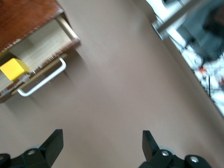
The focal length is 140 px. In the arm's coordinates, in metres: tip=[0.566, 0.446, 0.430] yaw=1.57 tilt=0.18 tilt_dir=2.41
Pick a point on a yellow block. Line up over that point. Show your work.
Yellow block: at (13, 68)
Spot straight below the gripper: (97, 100)
Gap right in the image ~ -0.246 m
Gap up in the image ~ 0.114 m
Image right, in the arm's axes = (cos(yaw), sin(yaw)) = (cos(1.57), sin(1.57)) = (0.001, 1.000)
Image up, in the arm's axes = (-sin(yaw), cos(yaw)) = (-1.000, 0.001)
Move = gap right * image right + gap up * image up = -0.246 * (0.001, 1.000) + 0.114 * (-1.000, 0.001) = (-0.114, -0.246) m
Target = tip + move = (0.566, 0.446) + (-0.114, -0.246) = (0.452, 0.200) m
Distance to move = sqrt((-0.114)**2 + (-0.246)**2) = 0.271 m
Lined up before the move (within 0.02 m)? 0.271 >= 0.02, so no
